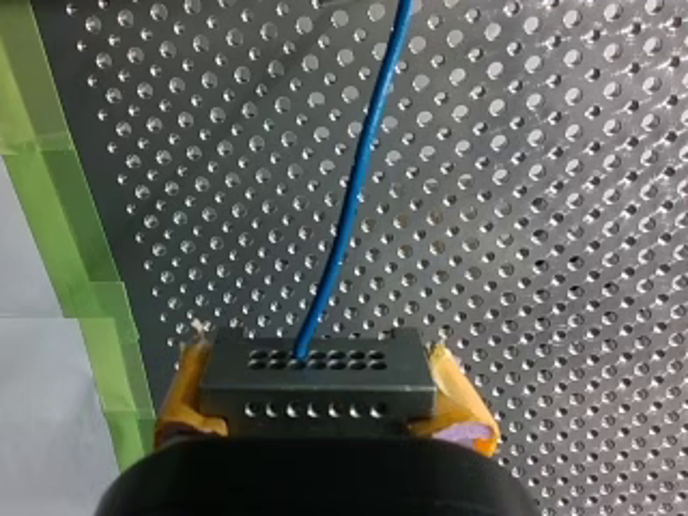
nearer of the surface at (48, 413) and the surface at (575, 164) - the surface at (575, 164)
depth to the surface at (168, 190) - 407 millimeters
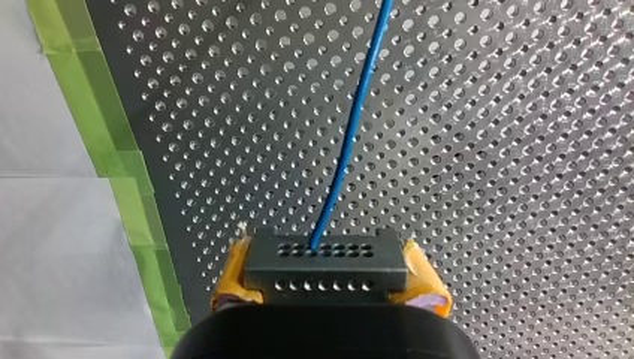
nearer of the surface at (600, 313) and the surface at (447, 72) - the surface at (447, 72)
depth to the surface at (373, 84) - 384 millimeters
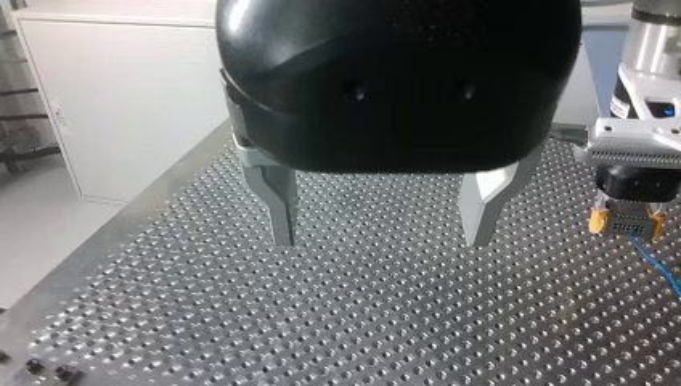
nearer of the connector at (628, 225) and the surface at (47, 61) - the connector at (628, 225)
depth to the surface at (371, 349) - 450 millimeters
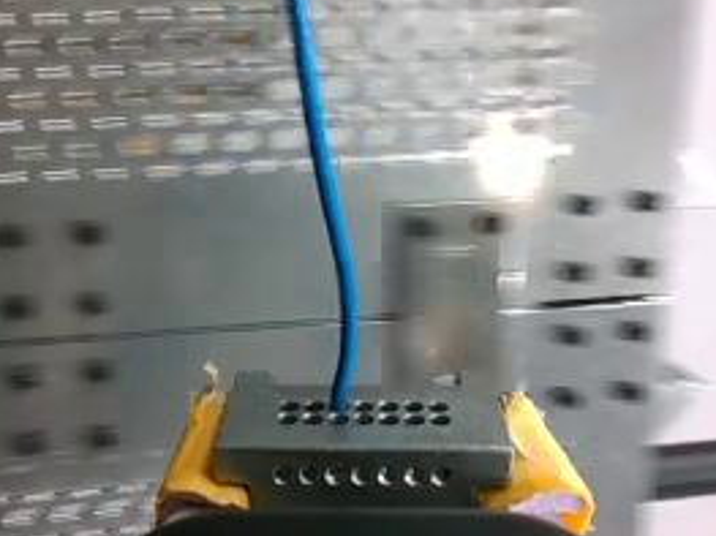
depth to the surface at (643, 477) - 395 millimeters
